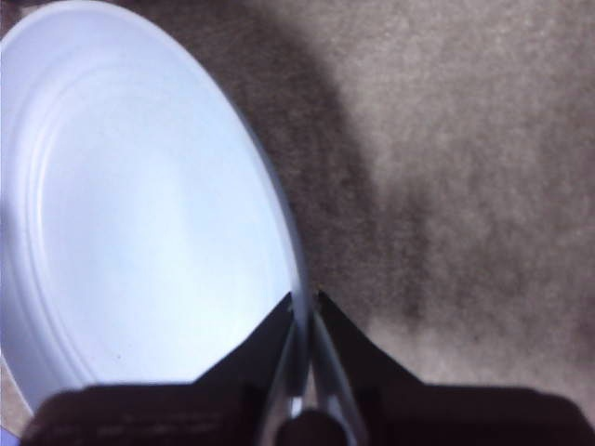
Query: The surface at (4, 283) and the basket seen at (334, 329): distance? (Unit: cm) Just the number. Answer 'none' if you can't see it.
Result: none
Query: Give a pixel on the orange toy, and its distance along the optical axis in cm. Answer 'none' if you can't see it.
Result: none
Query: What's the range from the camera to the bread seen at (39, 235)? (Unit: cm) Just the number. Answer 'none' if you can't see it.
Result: none
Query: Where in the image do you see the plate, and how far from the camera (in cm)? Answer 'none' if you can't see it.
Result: (140, 214), 17.3 centimetres
